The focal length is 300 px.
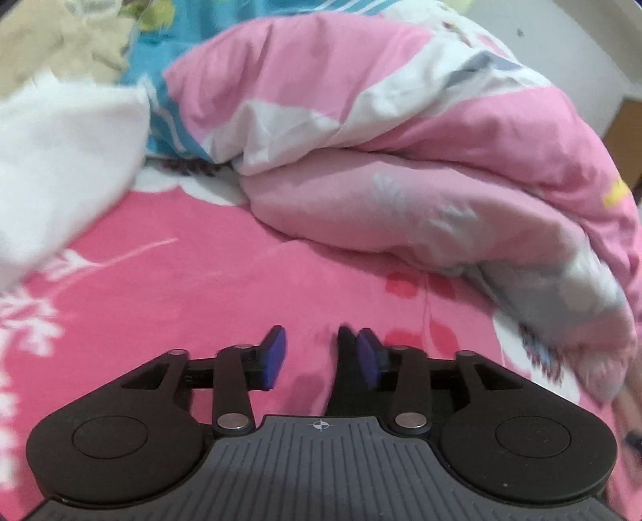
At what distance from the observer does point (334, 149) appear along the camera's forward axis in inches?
10.27

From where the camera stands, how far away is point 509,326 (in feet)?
1.192

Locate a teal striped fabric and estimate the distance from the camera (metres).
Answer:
[160,60], 0.272 metres

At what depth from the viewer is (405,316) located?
0.929 ft

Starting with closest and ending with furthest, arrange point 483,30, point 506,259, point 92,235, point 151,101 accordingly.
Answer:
point 92,235, point 151,101, point 506,259, point 483,30

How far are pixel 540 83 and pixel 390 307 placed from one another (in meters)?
0.334

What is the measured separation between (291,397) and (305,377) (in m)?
0.019

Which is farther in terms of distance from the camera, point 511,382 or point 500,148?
point 500,148

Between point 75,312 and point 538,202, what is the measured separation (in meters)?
0.421

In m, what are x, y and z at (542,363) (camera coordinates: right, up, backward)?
(0.322, -0.142, -0.335)

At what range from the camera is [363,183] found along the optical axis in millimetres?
255

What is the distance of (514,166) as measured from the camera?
0.247 m

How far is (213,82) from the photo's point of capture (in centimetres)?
23.8

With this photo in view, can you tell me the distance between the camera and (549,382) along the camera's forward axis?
1.021 feet

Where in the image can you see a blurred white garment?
[60, 160]

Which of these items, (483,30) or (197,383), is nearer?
(197,383)

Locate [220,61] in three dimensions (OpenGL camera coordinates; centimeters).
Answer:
(-9.7, 19.8, -23.2)

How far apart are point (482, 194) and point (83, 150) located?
350 millimetres

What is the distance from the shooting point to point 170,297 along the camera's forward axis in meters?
0.182
